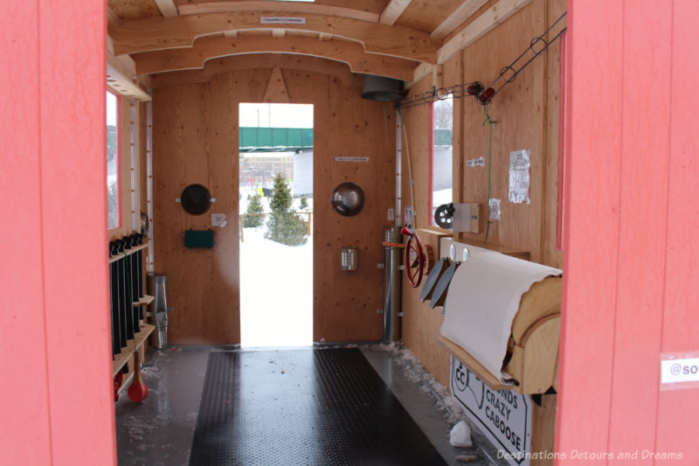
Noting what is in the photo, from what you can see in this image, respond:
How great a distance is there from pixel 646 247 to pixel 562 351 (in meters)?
0.30

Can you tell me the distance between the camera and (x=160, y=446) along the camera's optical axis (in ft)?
12.5

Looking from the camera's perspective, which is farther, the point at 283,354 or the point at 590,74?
the point at 283,354

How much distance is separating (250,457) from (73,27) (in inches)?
128

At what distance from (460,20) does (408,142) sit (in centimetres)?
192

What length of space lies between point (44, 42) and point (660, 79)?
1282 mm

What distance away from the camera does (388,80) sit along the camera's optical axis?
19.0 feet

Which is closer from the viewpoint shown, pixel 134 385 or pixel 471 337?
pixel 471 337

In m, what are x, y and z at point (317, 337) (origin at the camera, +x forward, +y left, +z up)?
(6.48, 0.39, -1.27)

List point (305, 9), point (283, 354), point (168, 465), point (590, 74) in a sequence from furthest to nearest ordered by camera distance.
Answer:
point (283, 354)
point (305, 9)
point (168, 465)
point (590, 74)

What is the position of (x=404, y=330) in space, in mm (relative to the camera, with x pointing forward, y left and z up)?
(6250, -655, -1156)

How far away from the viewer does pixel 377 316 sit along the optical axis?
653 centimetres

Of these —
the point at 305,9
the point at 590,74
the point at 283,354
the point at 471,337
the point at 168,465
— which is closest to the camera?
the point at 590,74

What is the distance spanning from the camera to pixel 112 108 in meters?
4.77

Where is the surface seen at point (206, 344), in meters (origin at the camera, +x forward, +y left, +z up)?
(6.29, 1.70, -1.33)

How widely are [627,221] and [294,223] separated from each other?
16591mm

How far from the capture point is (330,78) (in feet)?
20.5

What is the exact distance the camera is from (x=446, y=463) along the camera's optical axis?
355 centimetres

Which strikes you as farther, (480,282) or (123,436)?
(123,436)

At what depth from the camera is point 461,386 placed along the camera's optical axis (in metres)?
3.54

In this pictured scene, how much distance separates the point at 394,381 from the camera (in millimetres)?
5188

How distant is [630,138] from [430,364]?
438cm

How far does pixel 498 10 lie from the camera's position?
140 inches
